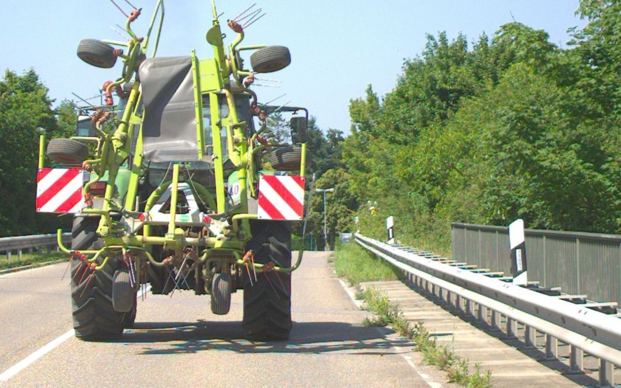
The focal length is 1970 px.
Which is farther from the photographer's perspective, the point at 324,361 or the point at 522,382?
the point at 324,361

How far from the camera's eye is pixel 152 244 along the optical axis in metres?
18.6

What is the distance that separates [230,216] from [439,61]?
42010mm

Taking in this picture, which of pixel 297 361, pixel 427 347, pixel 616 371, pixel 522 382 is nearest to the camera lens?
pixel 616 371

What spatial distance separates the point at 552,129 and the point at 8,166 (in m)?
50.9

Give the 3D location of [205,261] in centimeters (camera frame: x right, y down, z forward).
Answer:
(-109, 70, 2042)

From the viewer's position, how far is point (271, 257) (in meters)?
18.2

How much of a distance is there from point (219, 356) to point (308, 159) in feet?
6.96

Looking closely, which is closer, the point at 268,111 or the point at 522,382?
the point at 522,382

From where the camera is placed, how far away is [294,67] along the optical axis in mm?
19226

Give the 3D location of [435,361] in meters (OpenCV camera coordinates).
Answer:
(1.15, 1.54, 18.33)

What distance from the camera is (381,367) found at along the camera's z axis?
17.9 m

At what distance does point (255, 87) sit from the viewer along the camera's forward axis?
19021 mm

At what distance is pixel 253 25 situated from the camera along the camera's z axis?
736 inches

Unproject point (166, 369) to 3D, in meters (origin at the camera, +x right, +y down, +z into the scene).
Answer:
(-1.28, 1.56, 17.53)

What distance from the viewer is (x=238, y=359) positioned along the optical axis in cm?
1864

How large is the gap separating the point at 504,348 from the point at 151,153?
386 cm

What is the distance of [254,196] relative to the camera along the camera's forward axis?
1995cm

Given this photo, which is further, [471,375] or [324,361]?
[324,361]

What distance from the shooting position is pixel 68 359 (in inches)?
738

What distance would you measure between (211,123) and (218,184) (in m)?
2.56

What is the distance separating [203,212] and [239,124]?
910 mm

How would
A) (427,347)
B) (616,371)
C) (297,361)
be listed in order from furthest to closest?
(427,347) → (297,361) → (616,371)
